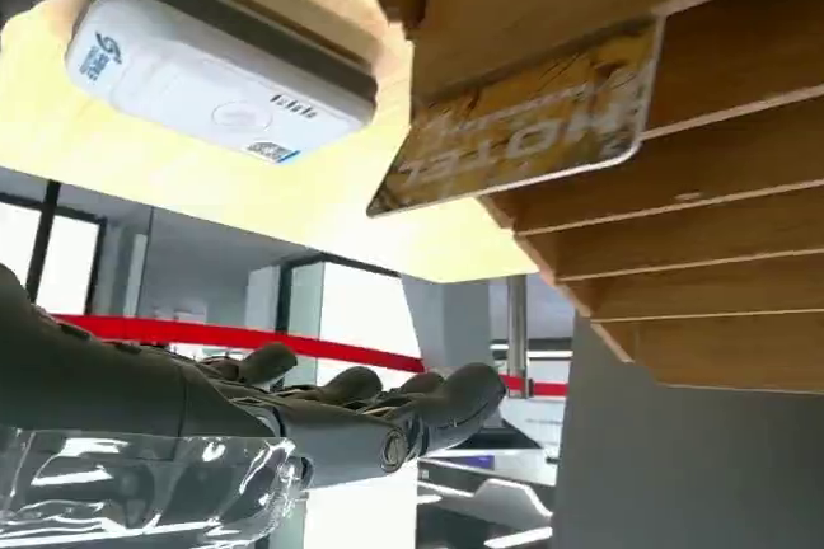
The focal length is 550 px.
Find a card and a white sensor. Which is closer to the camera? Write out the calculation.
Card: at (515, 123), depth ≈ 10.2 cm
White sensor: at (216, 79), depth ≈ 22.9 cm
Compare the depths: 10.2 < 22.9
Answer: card
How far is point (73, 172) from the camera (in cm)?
42.0
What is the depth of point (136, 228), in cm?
319.7
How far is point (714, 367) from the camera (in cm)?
18.1
